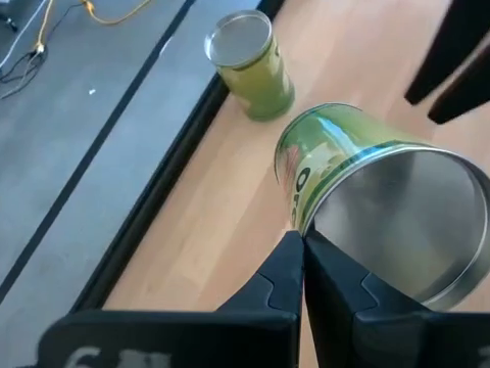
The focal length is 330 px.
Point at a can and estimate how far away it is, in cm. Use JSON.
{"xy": [241, 47], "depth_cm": 31.2}
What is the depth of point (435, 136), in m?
0.322
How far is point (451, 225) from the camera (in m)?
0.124
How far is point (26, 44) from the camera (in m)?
2.214
